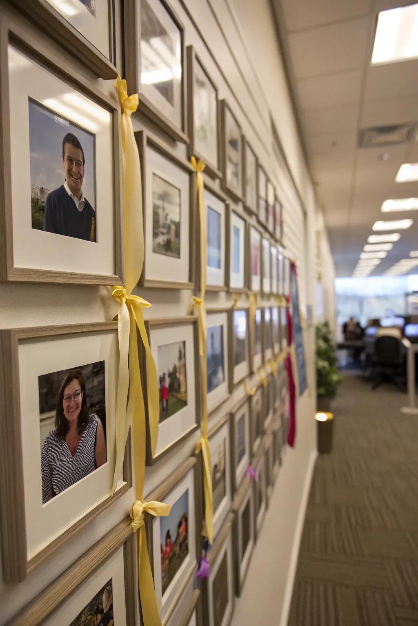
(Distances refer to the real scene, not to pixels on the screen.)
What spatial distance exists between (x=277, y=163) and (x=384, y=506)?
287 cm

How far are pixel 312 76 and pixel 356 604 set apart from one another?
129 inches

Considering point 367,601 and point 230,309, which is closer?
point 230,309

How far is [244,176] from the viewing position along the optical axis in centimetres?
135

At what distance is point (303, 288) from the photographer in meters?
3.60

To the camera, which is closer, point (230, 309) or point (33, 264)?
point (33, 264)

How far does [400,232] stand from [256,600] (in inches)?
346

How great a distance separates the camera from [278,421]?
6.64 feet

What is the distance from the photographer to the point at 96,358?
521mm

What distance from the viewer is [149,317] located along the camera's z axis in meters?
0.71

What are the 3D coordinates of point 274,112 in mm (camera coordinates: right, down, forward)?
(341, -1044, 2166)

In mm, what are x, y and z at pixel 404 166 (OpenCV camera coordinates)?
(2262, -1691, 4812)

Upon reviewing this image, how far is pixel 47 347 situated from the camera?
0.44 meters

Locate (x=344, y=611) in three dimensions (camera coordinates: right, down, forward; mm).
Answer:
(747, 1646, 2293)

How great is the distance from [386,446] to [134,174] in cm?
507

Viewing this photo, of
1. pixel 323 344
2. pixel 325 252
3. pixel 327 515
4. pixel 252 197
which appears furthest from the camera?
pixel 325 252

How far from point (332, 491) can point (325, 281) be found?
5565 millimetres

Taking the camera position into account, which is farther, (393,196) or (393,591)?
(393,196)

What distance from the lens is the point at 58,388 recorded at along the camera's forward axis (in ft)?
1.50

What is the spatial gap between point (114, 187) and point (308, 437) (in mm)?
3680

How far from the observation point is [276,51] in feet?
7.70

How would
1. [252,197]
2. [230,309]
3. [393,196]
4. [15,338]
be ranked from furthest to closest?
1. [393,196]
2. [252,197]
3. [230,309]
4. [15,338]

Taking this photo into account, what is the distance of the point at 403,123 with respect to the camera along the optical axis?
11.9 ft
